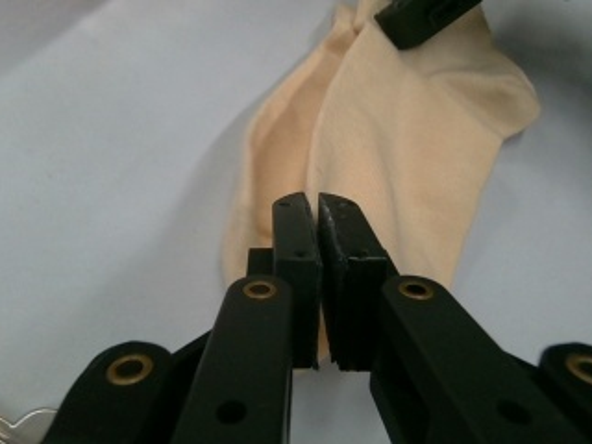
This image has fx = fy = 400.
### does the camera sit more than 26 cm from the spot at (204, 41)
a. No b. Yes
a.

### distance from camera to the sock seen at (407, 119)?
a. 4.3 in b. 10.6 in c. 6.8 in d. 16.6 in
c.

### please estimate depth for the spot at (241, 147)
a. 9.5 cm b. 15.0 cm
b.

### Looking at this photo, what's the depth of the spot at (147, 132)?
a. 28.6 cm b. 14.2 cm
b.

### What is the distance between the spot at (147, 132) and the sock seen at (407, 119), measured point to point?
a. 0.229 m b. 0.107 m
b.

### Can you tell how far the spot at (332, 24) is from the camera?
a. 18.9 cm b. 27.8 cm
a.

